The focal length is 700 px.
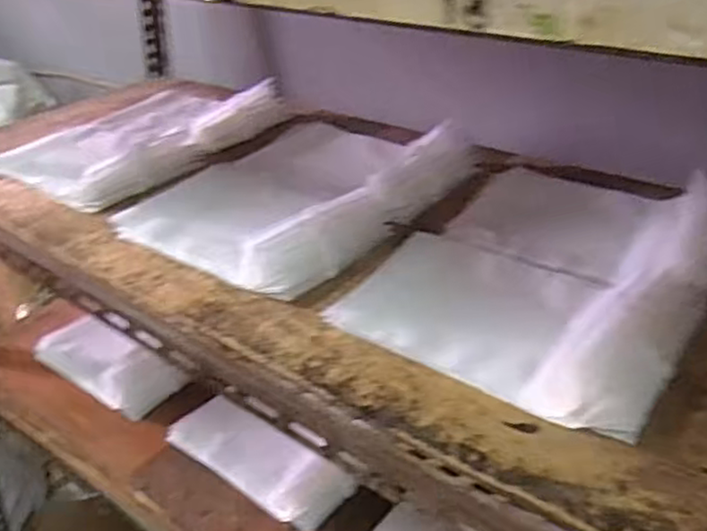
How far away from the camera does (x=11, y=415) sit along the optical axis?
96.9 centimetres

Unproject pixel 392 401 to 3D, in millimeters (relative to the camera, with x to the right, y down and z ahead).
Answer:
(30, 103, 529)

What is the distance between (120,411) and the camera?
980 millimetres

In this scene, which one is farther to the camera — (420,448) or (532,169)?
(532,169)

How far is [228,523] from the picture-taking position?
0.808 m

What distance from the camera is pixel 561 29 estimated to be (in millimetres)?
295

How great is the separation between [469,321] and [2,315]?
1104mm

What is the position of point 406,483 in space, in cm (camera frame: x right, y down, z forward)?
(3.6, 15.1, 48.5)

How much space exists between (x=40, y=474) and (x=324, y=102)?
0.953 metres

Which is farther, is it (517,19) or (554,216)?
(554,216)

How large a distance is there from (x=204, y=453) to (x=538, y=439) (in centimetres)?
53.5

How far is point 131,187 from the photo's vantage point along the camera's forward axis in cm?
84.4

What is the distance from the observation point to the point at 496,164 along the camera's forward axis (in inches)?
33.80

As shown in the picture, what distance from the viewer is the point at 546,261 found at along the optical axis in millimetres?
684

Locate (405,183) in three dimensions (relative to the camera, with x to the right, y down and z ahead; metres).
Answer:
(0.059, -0.093, 0.796)

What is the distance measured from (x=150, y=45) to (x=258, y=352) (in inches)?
37.13

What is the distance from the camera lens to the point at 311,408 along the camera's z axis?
536 millimetres

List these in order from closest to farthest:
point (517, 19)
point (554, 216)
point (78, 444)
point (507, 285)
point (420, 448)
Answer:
point (517, 19)
point (420, 448)
point (507, 285)
point (554, 216)
point (78, 444)

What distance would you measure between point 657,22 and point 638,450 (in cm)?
31.4

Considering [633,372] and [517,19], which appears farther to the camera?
[633,372]

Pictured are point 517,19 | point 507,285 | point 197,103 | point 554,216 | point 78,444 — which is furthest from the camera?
point 197,103

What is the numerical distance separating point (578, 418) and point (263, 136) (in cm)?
64.3

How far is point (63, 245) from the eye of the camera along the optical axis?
74.3 cm
